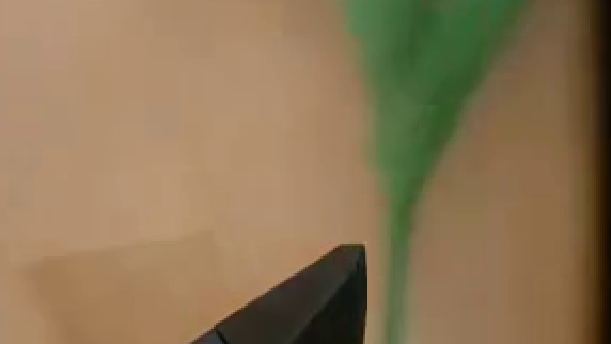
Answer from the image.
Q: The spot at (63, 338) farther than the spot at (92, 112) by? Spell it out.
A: Four centimetres
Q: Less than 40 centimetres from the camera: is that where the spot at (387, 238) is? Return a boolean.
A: True
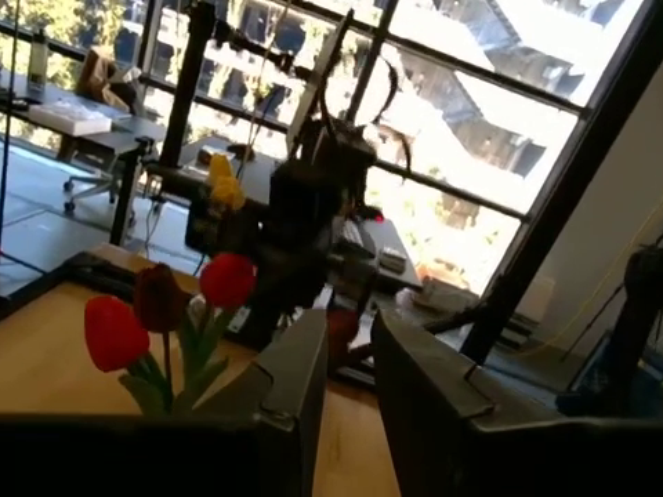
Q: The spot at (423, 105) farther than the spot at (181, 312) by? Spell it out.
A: Three hundred fifteen centimetres
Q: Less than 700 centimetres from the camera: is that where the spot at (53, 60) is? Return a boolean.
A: True
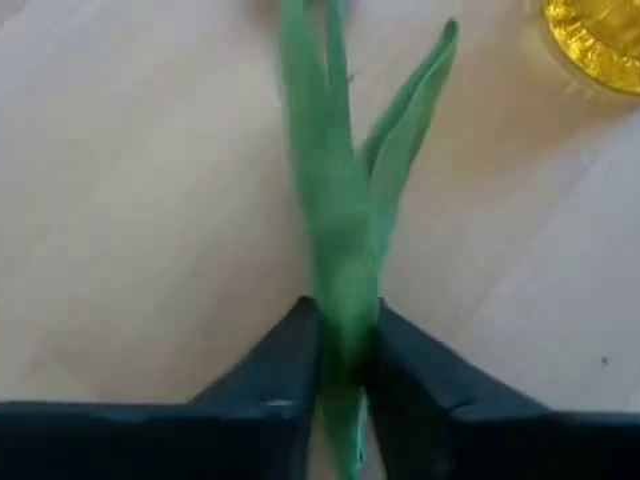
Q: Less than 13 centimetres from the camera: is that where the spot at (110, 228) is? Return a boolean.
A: True
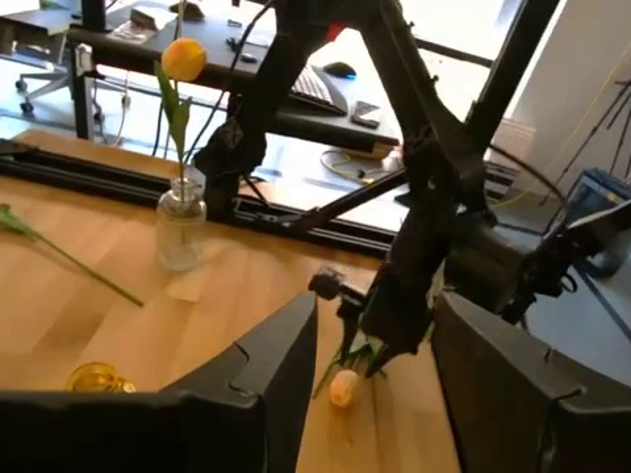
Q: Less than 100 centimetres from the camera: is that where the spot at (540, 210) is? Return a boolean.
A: False
